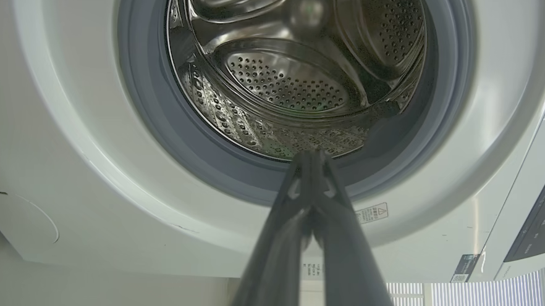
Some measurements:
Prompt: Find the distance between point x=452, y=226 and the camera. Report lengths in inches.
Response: 14.0 inches.

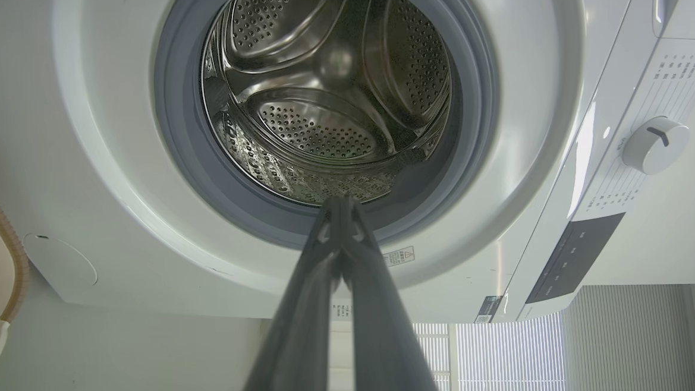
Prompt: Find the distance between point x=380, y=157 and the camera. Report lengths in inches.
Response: 30.2 inches.

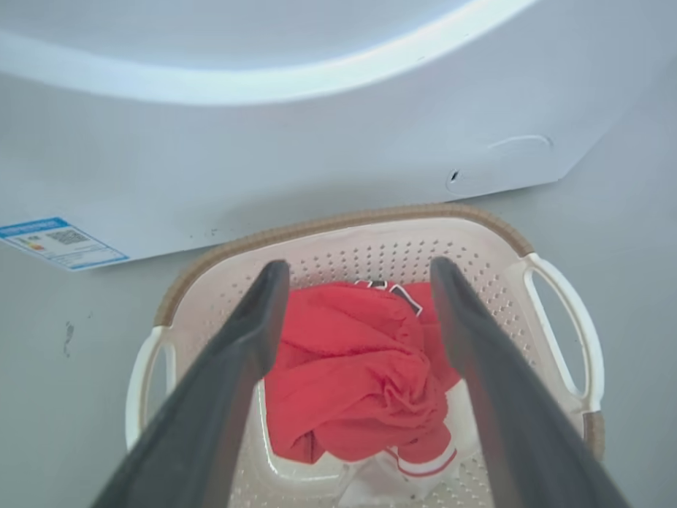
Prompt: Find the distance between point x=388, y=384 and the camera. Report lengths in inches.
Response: 10.9 inches.

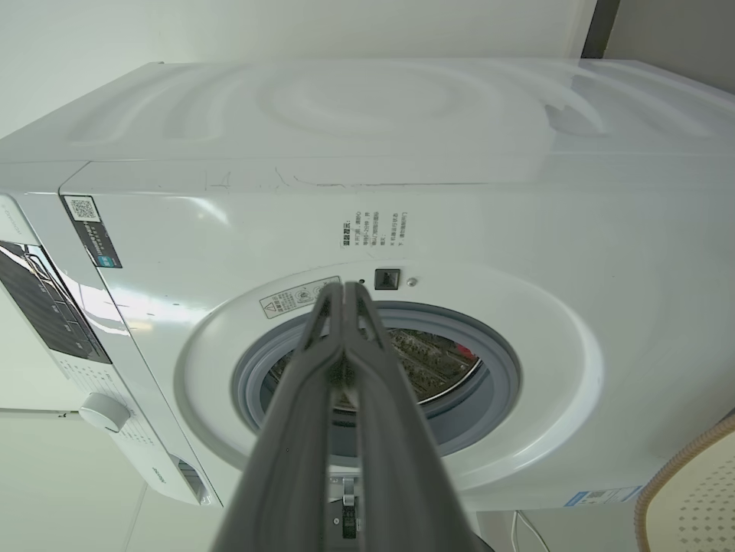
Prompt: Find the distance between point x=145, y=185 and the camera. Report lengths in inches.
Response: 10.1 inches.

